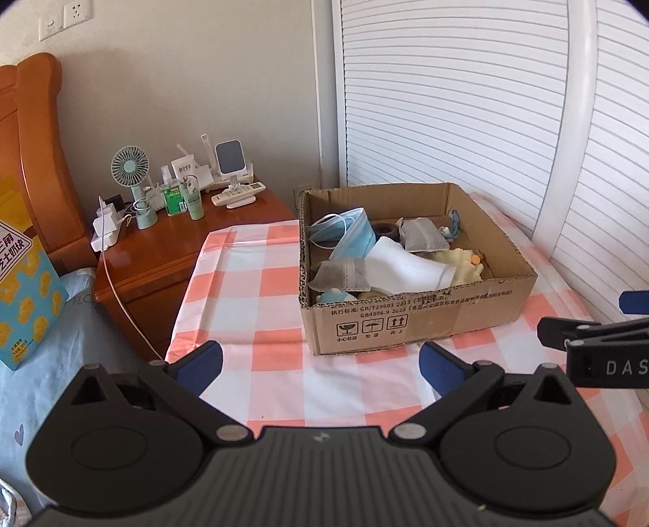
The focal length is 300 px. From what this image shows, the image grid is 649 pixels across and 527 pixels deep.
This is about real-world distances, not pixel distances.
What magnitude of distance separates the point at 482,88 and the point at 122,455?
668 mm

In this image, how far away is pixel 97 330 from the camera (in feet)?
1.59

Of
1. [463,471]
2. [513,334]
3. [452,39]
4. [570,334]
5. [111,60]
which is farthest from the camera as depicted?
[111,60]

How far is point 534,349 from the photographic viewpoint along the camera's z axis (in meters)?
0.28

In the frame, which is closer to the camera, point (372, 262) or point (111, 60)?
point (372, 262)

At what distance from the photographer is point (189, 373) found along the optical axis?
0.10 meters

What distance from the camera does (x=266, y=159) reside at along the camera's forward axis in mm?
958

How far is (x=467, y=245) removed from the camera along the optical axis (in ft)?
1.35

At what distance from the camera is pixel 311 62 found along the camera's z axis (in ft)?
2.68

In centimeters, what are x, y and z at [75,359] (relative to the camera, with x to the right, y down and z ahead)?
(-44.5, 16.1, 39.4)

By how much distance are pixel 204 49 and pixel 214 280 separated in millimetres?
719

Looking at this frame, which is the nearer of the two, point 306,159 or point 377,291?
point 377,291

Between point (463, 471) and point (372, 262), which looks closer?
point (463, 471)

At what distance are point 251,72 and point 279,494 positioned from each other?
985 mm

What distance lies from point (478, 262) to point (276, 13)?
90.2 cm

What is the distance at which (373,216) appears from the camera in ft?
1.58

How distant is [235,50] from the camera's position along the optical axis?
2.282 ft

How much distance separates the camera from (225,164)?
675 millimetres

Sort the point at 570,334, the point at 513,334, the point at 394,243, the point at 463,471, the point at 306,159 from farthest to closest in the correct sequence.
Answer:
the point at 306,159 → the point at 394,243 → the point at 513,334 → the point at 570,334 → the point at 463,471

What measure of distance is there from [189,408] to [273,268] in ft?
1.19

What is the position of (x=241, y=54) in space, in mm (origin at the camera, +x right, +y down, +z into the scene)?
(-241, -645, 711)

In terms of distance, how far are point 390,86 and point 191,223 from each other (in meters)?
0.61

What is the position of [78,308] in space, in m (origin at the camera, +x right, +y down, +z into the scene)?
(-0.517, 0.080, 0.486)
